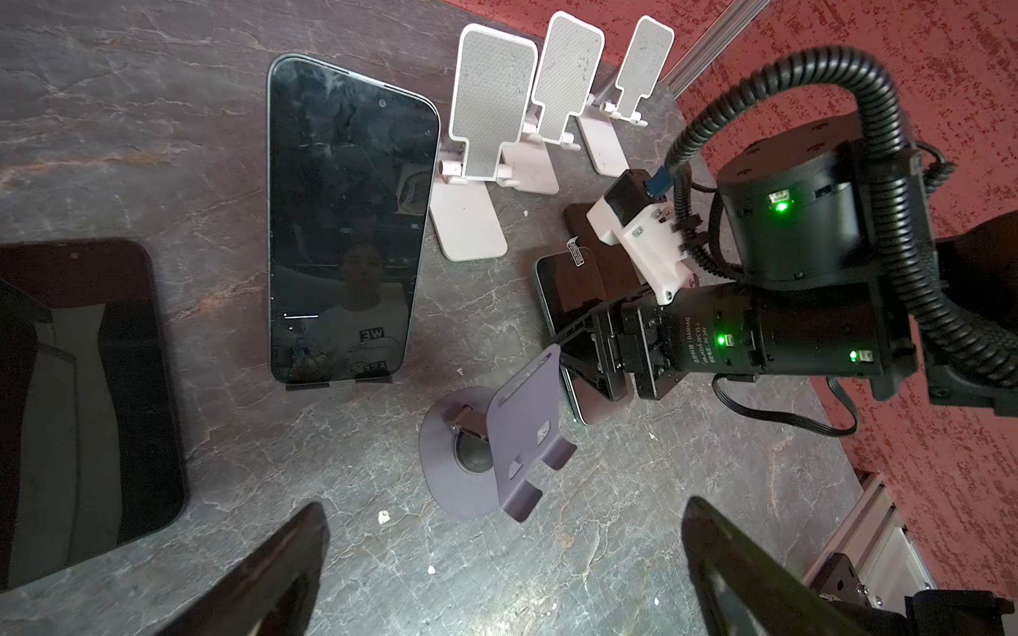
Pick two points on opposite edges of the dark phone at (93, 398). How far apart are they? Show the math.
Physical size ≈ 14.8 cm
Edge pixels: (93, 240), (93, 555)
Size in the image = 555 - 240 = 315 px
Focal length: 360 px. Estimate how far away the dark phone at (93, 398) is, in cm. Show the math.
Distance from the camera = focal length · physical size / size in the image = 360 · 14.8 / 315 = 16.9 cm
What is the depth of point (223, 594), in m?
0.065
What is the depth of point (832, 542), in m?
0.436
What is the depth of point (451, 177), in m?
0.274
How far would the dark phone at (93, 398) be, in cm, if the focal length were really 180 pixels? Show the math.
Distance from the camera = focal length · physical size / size in the image = 180 · 14.8 / 315 = 8.5 cm
